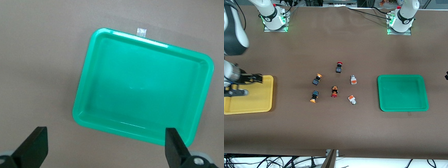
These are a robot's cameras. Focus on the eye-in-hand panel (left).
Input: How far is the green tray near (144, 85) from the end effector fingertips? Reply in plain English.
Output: Right now, the green tray near (144, 85) is 39.5 cm from the gripper tips.
